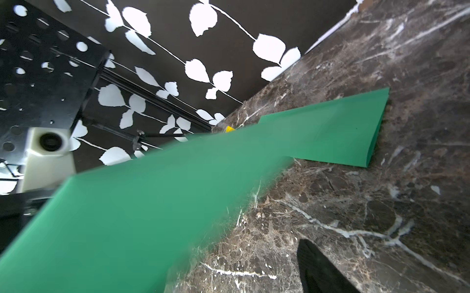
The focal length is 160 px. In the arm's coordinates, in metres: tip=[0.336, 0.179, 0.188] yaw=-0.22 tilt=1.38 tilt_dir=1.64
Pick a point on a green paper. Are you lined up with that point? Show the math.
Green paper: at (341, 142)
Spot straight below the gripper: (379, 277)
Gap right in the picture ~ 0.035 m (measured in the arm's xy plane; from this camera angle, the point appears left of the landing spot)
Gap up in the picture ~ 0.148 m
Picture right, in the arm's axes = (cos(yaw), sin(yaw)) = (cos(-0.22), sin(-0.22)) = (0.976, -0.218)
Picture up, in the arm's axes = (-sin(yaw), cos(yaw)) = (0.218, 0.976)
Move = gap right * picture right + gap up * picture up = 0.035 * (0.976, -0.218) + 0.148 * (0.218, 0.976) = (0.066, 0.137) m
Target = tip + move = (0.336, 0.179) + (0.066, 0.137) = (0.402, 0.316) m
Length of the move = sqrt(0.066**2 + 0.137**2) = 0.152 m
Lined up (within 0.02 m)? 0.152 >= 0.02, so no
